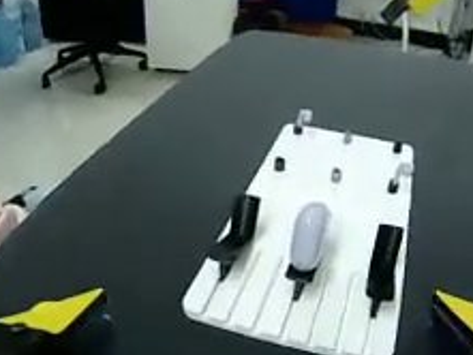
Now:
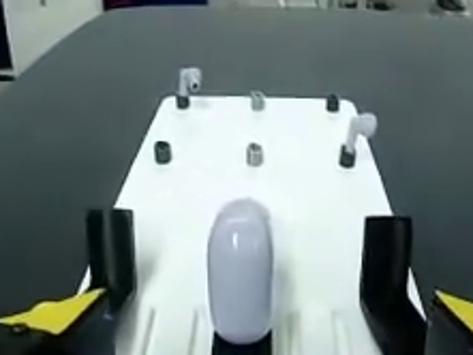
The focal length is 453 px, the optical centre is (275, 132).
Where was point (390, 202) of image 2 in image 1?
[409, 221]
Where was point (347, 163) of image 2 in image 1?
[392, 191]
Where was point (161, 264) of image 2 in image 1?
[269, 229]
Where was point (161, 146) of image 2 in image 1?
[279, 160]
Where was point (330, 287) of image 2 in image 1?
[356, 262]
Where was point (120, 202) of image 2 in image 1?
[250, 191]
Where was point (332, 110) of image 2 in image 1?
[396, 151]
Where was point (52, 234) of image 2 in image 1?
[205, 203]
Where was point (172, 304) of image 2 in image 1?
[270, 250]
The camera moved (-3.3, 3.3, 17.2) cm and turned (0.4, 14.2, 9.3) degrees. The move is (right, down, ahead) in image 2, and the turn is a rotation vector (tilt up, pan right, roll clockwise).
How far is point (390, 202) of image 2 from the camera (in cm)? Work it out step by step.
Match in image 1: (409, 221)
Lens distortion: too large to triangulate
Depth by eye ≈ 27.2 cm
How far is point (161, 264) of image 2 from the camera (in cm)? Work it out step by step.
Match in image 1: (269, 229)
Lens distortion: too large to triangulate
Depth by eye ≈ 20.9 cm
